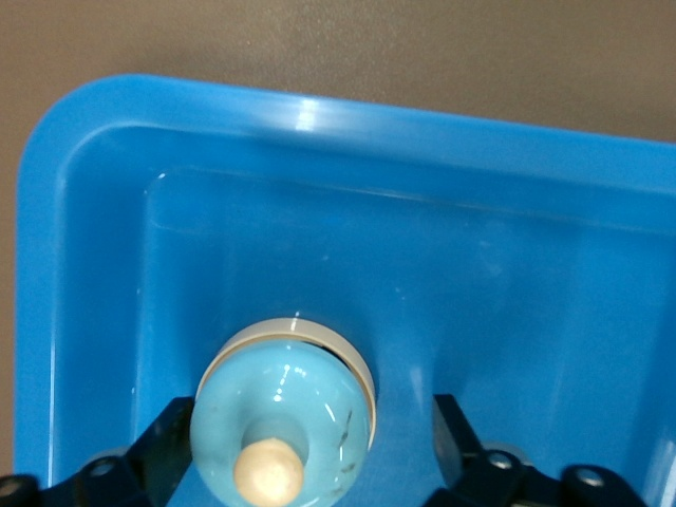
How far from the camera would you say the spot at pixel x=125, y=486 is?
97 mm

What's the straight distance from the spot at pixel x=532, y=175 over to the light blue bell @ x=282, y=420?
100 mm

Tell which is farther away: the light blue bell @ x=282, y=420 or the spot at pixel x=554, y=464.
The spot at pixel x=554, y=464

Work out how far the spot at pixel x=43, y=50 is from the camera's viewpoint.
141 mm

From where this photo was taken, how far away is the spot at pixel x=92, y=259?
127 mm

